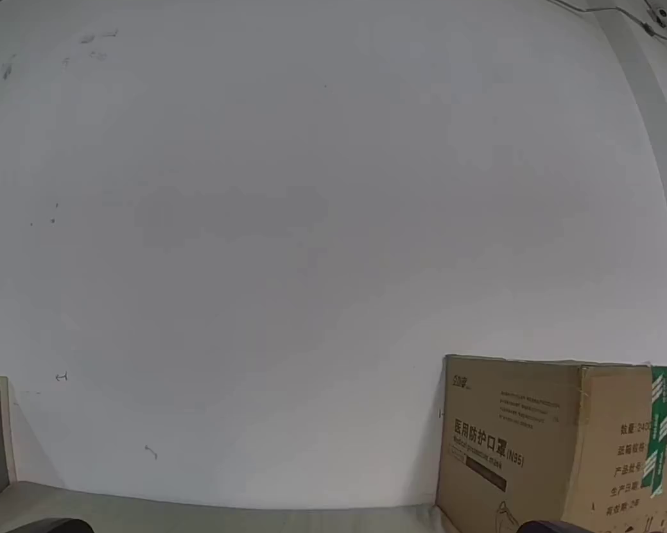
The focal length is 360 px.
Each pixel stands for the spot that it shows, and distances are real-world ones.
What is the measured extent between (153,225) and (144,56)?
783 millimetres

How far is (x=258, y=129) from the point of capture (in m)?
1.192

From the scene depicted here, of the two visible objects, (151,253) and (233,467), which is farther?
(151,253)

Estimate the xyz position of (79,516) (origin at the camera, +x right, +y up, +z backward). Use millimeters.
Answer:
(-724, -663, -680)

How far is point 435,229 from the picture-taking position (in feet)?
3.868

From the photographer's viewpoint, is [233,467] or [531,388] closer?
[531,388]

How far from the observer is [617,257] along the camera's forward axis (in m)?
1.255

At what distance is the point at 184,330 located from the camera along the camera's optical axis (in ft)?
3.354

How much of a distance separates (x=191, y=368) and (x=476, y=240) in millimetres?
1006

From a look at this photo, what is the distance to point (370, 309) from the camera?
1098 mm

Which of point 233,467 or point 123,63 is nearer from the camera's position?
point 233,467

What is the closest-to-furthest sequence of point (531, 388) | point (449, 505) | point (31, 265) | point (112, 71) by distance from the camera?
point (531, 388)
point (449, 505)
point (31, 265)
point (112, 71)

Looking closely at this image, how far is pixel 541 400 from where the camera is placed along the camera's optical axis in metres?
0.614

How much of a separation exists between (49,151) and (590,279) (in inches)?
84.27

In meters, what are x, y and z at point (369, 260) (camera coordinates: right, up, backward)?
(0.111, 0.022, -1.131)

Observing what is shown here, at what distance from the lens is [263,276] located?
1.084 metres

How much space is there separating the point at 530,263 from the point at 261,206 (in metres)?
0.936

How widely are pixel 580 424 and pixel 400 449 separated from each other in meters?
0.645

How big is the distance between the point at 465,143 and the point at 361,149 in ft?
1.281

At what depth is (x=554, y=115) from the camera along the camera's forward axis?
1367mm

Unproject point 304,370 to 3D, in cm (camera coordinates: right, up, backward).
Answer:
(-8.4, -30.4, -103.6)

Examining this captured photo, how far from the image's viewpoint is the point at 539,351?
113.6 centimetres

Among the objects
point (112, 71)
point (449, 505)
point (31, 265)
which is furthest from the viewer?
point (112, 71)
